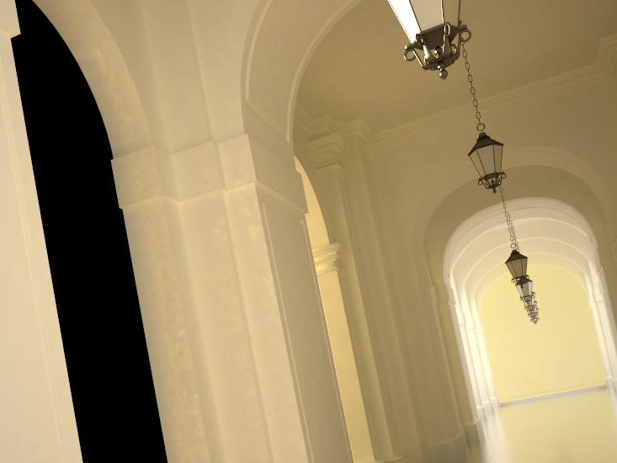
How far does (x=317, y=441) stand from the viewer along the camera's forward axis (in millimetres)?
6345

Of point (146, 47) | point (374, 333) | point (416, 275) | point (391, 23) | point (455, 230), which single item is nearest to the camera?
point (146, 47)

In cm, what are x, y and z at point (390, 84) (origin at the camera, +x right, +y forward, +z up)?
(135, 1299, 239)

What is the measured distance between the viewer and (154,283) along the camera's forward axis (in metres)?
6.24

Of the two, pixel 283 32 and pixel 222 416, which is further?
pixel 283 32

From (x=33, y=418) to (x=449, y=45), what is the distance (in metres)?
3.07

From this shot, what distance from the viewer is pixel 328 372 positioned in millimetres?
7213

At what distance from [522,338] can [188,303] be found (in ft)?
116

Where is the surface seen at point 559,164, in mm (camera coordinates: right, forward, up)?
(4892, 15199, 1250)

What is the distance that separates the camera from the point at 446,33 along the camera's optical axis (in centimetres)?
448

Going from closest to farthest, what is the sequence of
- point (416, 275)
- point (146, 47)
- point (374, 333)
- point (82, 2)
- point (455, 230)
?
point (82, 2) < point (146, 47) < point (374, 333) < point (416, 275) < point (455, 230)

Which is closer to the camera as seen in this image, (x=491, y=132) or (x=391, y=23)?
(x=391, y=23)

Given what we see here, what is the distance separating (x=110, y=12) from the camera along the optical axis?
6.40 metres

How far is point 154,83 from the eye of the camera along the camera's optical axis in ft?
22.5

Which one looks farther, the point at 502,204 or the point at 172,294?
the point at 502,204

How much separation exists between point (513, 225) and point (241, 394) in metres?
22.4

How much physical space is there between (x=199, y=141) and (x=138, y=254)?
114cm

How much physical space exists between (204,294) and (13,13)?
3204 millimetres

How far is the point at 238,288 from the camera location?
635 centimetres

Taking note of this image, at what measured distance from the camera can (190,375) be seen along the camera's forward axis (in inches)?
236

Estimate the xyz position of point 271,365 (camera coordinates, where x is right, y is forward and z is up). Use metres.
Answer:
(-0.31, 6.22, -1.14)

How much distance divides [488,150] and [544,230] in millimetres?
17417

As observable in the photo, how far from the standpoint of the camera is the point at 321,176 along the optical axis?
13.6 metres
